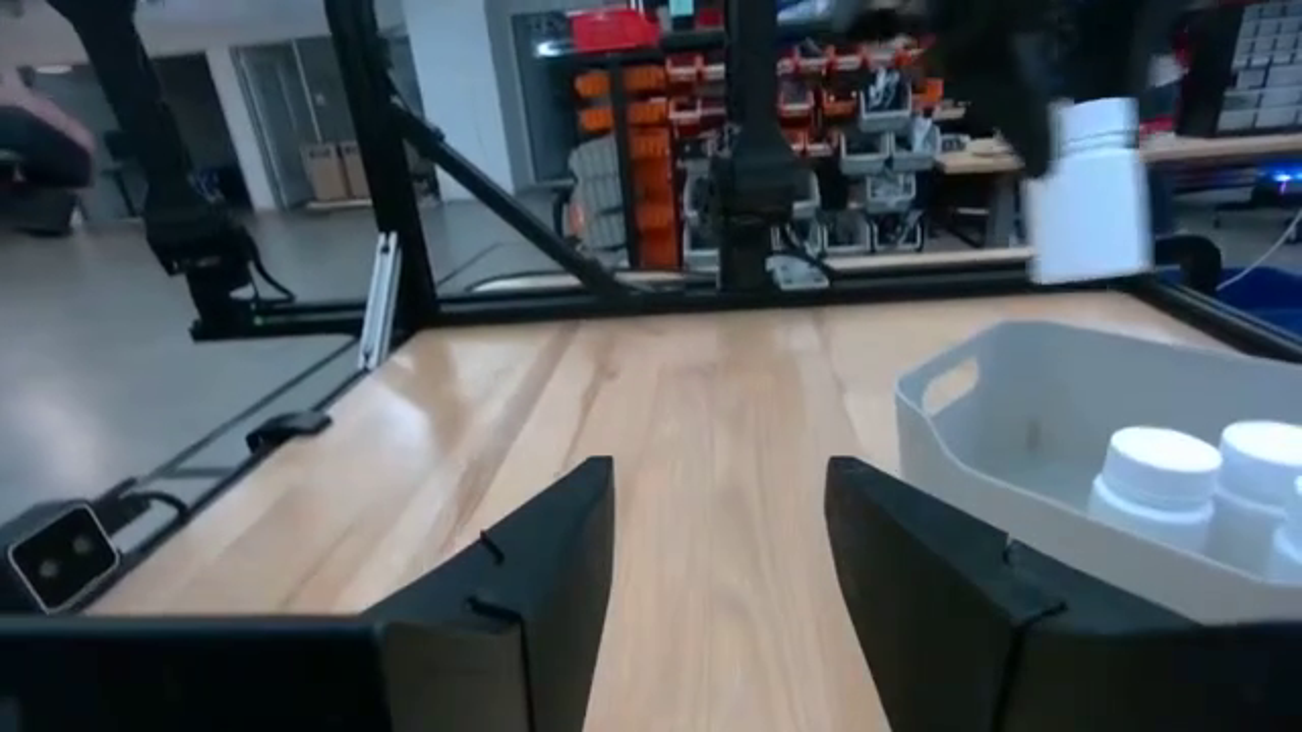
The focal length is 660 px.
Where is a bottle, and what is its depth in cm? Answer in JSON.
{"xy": [1101, 194], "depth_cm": 27.0}
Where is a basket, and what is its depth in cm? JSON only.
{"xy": [1020, 440], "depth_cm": 38.9}
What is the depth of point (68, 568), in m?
0.332
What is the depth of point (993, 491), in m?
0.273
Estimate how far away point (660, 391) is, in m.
0.525
